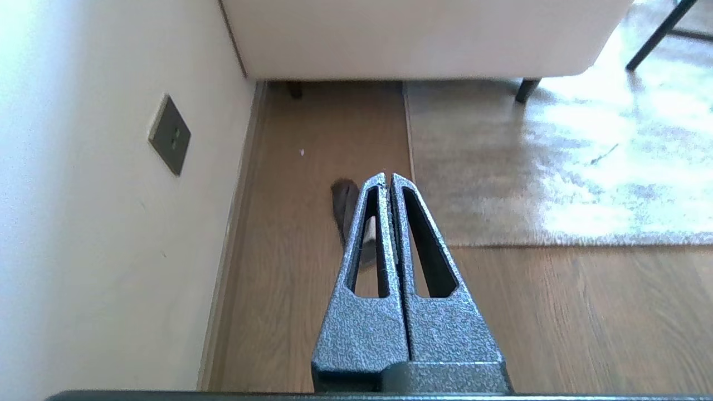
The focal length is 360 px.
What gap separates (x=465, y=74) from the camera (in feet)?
2.823

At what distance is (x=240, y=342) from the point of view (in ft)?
2.332

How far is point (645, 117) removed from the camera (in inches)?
39.07

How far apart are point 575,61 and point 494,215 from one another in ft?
1.333

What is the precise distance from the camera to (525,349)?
70.3cm

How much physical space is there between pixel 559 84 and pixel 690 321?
684 millimetres

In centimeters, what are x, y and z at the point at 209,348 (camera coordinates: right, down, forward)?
(-25.8, 24.9, 63.8)

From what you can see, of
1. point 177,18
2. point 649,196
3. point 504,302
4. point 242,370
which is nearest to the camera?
point 177,18

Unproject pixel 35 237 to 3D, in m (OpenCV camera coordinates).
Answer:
(-0.260, 0.024, 0.294)

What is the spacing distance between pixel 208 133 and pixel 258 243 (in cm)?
27.4

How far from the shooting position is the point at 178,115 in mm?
530

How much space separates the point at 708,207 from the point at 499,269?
542 millimetres

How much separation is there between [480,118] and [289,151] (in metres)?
0.526

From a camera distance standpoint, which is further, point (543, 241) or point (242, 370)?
point (543, 241)

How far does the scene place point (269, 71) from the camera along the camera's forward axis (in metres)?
0.846

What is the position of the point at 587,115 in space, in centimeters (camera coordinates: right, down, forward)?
(64.5, -25.7, 99.8)

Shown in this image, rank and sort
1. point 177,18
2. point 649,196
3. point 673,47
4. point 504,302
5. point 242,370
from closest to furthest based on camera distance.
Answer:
point 177,18, point 242,370, point 504,302, point 649,196, point 673,47

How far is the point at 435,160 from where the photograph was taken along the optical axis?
921mm

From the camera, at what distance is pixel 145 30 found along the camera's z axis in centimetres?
44.9

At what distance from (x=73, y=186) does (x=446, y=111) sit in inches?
34.71

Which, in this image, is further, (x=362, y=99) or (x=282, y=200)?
(x=362, y=99)

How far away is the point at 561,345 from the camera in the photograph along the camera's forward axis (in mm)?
706

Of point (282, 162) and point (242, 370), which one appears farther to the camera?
point (282, 162)
